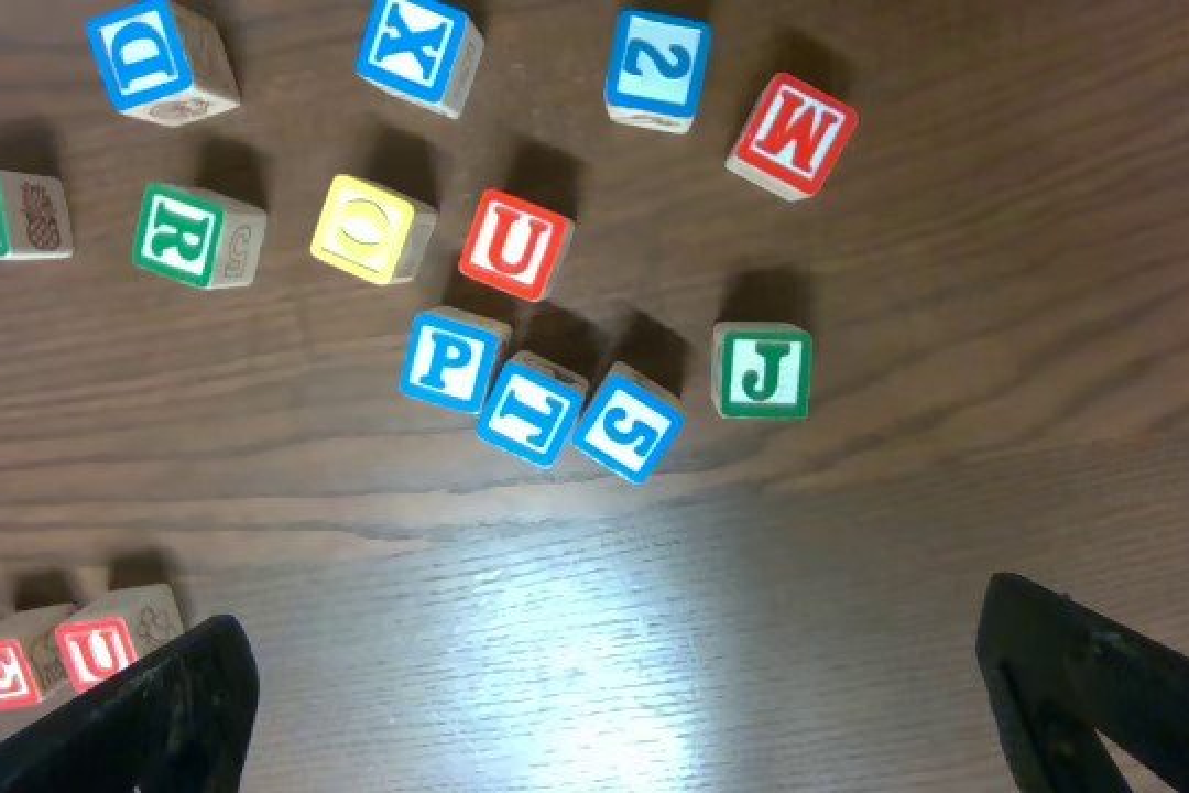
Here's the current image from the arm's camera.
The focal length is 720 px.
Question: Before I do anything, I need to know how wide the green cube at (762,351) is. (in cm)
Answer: About 3.3 cm

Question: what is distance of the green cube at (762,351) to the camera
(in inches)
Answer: About 9.5 in

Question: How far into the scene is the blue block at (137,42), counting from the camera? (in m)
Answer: About 0.236 m

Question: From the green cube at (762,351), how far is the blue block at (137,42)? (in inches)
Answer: About 9.2 in

